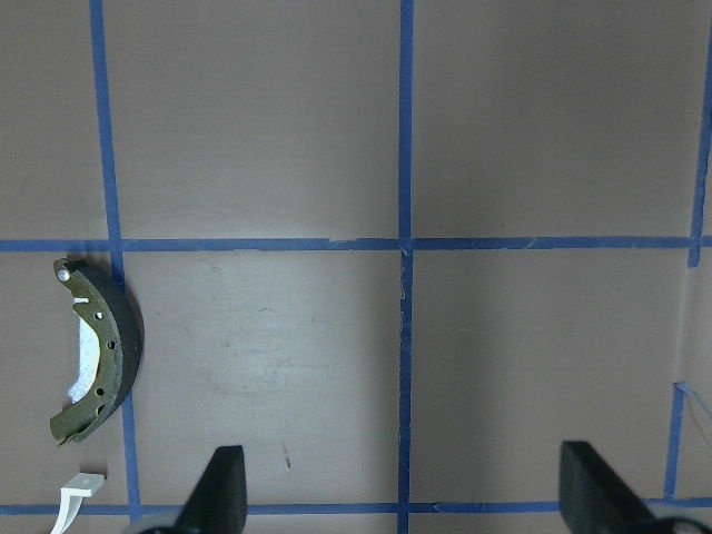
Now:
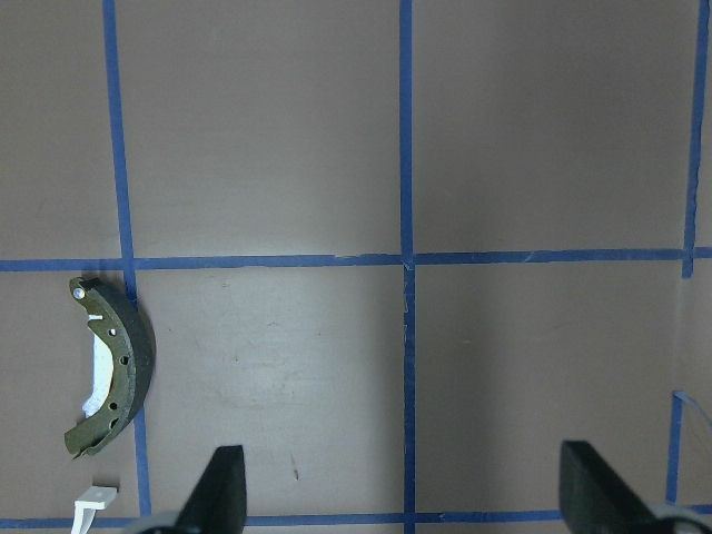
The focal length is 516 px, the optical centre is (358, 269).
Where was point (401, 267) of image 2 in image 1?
[398, 252]
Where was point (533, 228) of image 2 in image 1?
[536, 214]
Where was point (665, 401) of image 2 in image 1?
[667, 392]
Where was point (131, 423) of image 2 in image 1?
[119, 409]
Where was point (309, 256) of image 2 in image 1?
[304, 239]
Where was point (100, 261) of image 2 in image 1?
[86, 242]
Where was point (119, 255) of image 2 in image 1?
[106, 236]
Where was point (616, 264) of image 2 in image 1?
[621, 252]
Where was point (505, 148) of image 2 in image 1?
[509, 129]
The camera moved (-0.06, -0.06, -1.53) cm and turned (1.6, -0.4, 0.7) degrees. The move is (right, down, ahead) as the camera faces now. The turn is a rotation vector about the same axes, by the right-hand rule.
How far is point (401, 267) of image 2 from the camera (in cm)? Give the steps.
In image 1: (398, 252)
Lens distortion: small
With the camera's turn undone = (398, 252) rotated by (-1.6, 0.4, -0.7) degrees = (401, 266)
Parallax in y = 266 − 267 = -1 px, too small to triangulate
Depth by eye ≈ 44.3 cm
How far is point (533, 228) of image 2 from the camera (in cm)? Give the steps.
In image 1: (536, 214)
Lens distortion: small
With the camera's turn undone = (536, 214) rotated by (-1.6, 0.4, -0.7) degrees = (539, 226)
Parallax in x = 539 − 533 = 6 px, too small to triangulate
Depth by eye ≈ 43.9 cm
